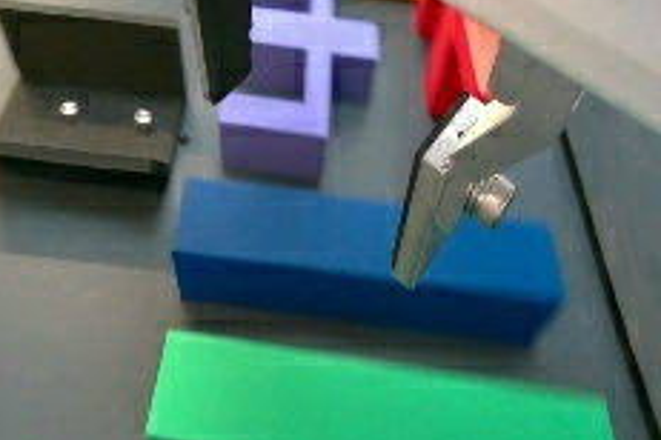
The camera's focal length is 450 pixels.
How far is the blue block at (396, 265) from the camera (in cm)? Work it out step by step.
Physical size: about 19.8 cm
Edges: (174, 236), (563, 287)
Size in the image = sqrt((563 - 174)^2 + (287 - 236)^2) = 392 px
Depth = focal length * physical size / size in the image = 450 * 19.8 / 392 = 22.7 cm
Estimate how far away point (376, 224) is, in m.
0.23
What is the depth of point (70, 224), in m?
0.27
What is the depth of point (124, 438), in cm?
21.7
